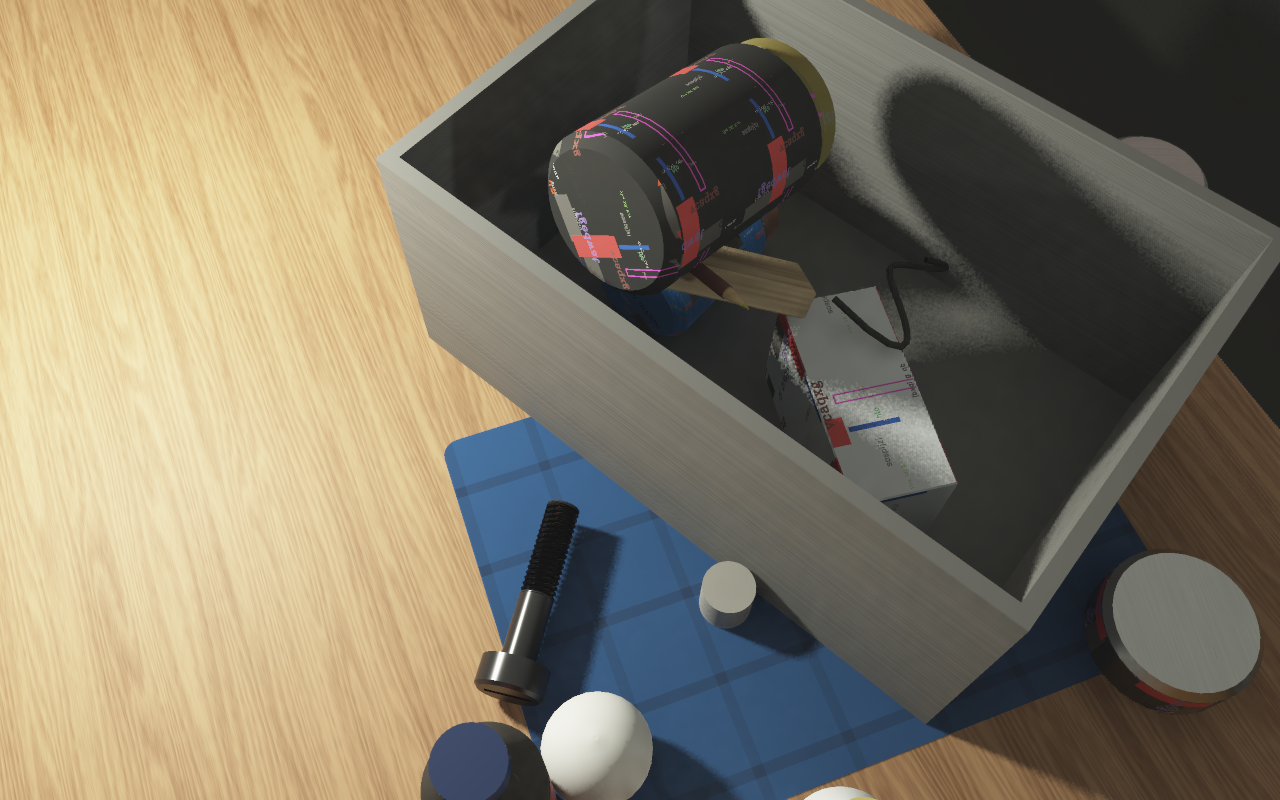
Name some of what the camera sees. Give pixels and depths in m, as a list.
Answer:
- can (1173, 632): 0.570 m
- cap (727, 594): 0.584 m

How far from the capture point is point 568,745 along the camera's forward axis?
1.706 ft

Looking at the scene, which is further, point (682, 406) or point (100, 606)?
point (100, 606)

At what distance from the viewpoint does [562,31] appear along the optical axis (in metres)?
0.596

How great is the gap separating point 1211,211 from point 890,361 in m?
0.175

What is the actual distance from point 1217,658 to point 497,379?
0.429 m

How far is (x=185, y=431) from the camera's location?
0.660m

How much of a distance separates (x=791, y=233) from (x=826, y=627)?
11.19 inches

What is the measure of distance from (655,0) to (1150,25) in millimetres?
623

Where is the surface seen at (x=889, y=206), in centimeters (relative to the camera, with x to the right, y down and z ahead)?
(16.3, -12.6, 70.0)

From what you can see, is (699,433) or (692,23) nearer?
(699,433)

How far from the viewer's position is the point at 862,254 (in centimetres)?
72.8

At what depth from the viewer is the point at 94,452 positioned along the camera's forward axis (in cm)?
65.3

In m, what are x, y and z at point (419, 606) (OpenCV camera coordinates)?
(-0.125, 0.117, 0.608)

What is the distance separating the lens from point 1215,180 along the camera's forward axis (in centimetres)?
102.7

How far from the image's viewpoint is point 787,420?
647 mm

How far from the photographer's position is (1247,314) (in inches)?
41.38

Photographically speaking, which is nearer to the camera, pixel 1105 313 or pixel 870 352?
pixel 870 352
